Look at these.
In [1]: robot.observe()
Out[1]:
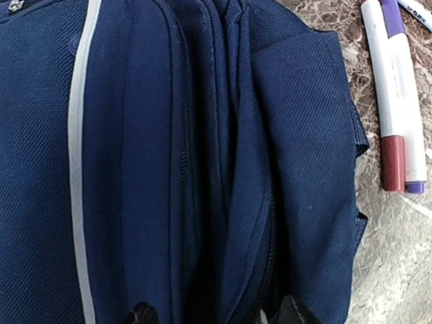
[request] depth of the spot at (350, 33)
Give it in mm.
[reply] 161
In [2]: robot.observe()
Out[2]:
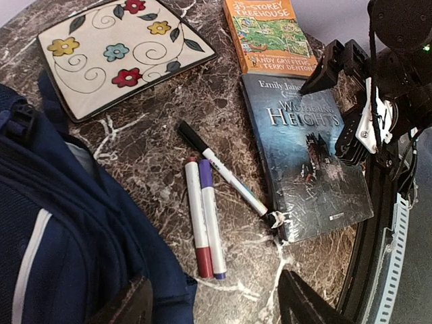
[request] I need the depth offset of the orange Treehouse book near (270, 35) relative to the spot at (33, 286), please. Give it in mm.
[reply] 221
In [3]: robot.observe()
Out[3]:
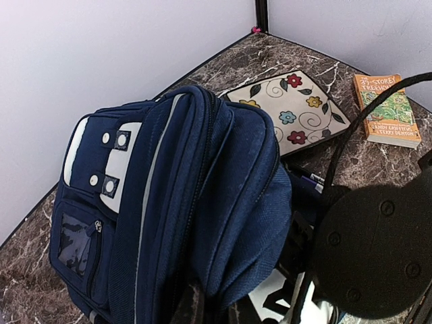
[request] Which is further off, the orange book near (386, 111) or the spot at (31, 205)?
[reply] spot at (31, 205)
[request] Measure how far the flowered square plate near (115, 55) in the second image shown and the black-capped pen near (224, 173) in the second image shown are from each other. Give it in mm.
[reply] 213
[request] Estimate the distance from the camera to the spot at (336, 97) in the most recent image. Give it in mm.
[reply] 470
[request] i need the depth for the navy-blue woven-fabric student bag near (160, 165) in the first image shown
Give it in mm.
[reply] 120
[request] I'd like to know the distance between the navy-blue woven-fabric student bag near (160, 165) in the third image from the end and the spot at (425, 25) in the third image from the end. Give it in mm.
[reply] 179
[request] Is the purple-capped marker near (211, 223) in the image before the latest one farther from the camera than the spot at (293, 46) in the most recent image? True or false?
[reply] False
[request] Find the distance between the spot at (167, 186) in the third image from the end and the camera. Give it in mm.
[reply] 119
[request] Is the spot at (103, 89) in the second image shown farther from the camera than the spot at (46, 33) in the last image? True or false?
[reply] False
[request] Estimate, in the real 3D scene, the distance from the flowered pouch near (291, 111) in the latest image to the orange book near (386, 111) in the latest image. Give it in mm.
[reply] 225
